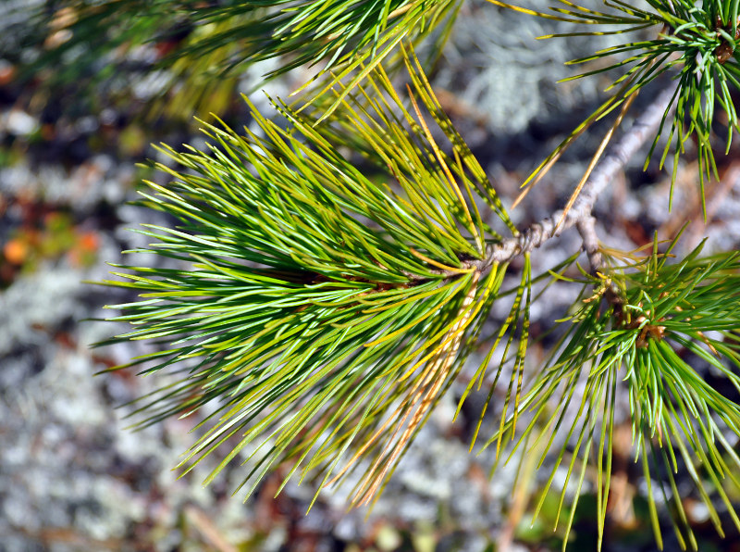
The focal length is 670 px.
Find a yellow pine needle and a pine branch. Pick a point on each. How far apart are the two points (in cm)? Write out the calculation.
Yellow pine needle: at (425, 404), depth ≈ 18.3 cm
Pine branch: at (585, 194), depth ≈ 20.0 cm
Difference in the image plane ≈ 7.7 cm
Depth difference = 20.0 − 18.3 = 1.7 cm
Straight-line distance = √(difference in the image plane² + depth difference²) = √(7.7² + 1.7²) = 7.9 cm
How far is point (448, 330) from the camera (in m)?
0.175
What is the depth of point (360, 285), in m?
0.169
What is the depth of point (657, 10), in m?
0.169
